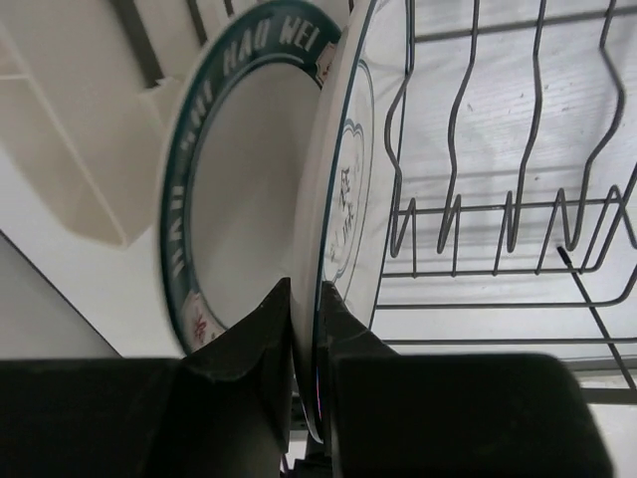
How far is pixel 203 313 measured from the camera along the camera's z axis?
13.5cm

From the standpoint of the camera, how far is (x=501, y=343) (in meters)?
0.374

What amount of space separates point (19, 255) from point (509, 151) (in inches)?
20.96

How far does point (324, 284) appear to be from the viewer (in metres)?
0.132

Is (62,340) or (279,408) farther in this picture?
(62,340)

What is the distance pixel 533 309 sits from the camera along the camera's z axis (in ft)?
1.126

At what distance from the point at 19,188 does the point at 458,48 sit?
1.175 feet

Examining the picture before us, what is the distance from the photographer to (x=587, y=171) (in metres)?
0.254

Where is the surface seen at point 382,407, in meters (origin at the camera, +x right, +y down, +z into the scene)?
(0.005, 0.013, 0.031)

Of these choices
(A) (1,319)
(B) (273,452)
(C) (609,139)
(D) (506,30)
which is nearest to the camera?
(B) (273,452)

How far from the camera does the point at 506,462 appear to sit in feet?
0.094

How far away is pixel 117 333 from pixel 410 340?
33.2cm

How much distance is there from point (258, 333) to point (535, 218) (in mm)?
260

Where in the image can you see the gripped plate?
(343, 199)

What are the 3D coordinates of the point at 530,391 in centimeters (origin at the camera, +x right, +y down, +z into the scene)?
(1.7, 1.2, 3.2)

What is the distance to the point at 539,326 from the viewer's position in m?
0.355

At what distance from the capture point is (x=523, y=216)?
0.928ft

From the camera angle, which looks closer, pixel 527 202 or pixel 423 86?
pixel 423 86
